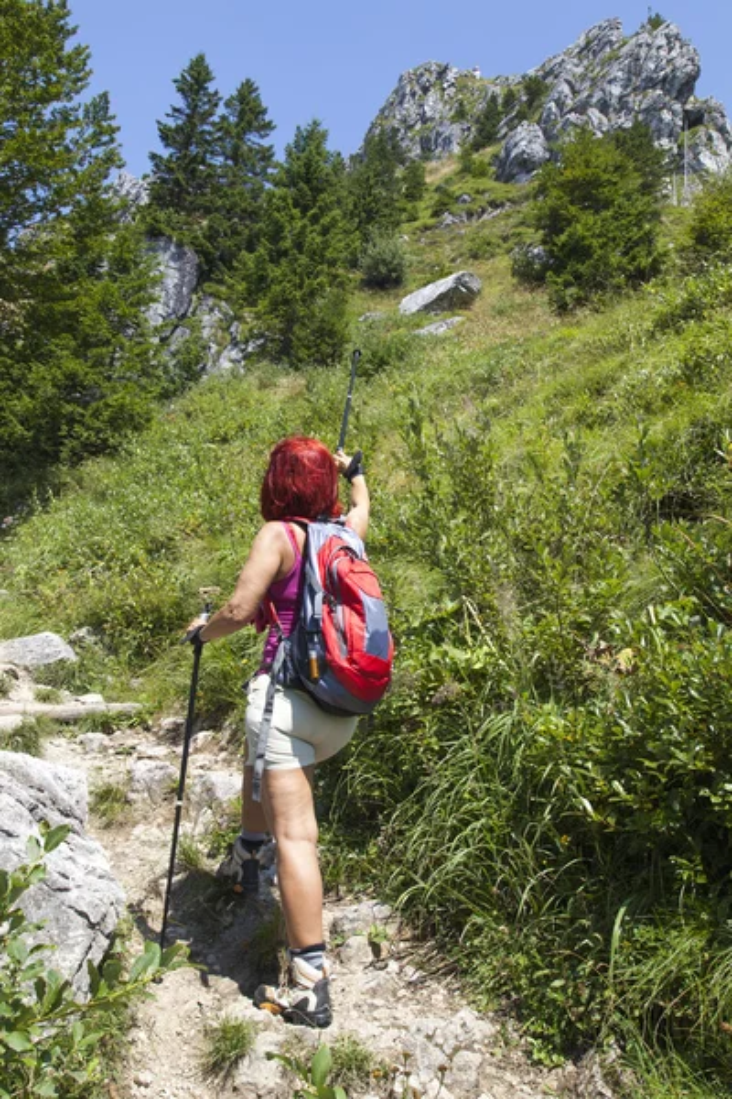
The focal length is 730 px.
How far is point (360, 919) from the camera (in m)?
3.416
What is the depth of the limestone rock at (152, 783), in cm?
461.3
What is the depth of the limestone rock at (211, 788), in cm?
439.1
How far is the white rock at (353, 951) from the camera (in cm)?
326.8
